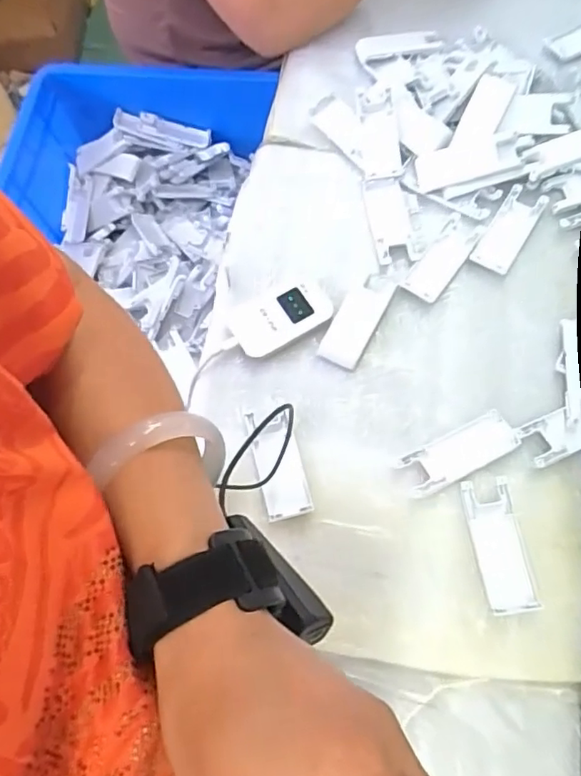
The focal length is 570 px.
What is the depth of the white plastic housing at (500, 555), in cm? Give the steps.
Edges: (470, 480), (508, 615)
Real size ≈ 11.4 cm
Apparent size = √((508 - 470)² + (615 - 480)²) = 140 px
Distance = focal length × real size / apparent size = 570 × 11.4 / 140 = 46.4 cm
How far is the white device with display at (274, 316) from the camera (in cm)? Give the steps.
Edges: (235, 341), (326, 293)
Real size ≈ 10.2 cm
Apparent size = √((326 - 235)² + (341 - 293)²) = 103 px
Distance = focal length × real size / apparent size = 570 × 10.2 / 103 = 56.4 cm
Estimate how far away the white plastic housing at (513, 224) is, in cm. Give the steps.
Edges: (543, 194), (496, 274)
Real size ≈ 9.6 cm
Apparent size = √((543 - 496)² + (274 - 194)²) = 93 px
Distance = focal length × real size / apparent size = 570 × 9.6 / 93 = 58.8 cm
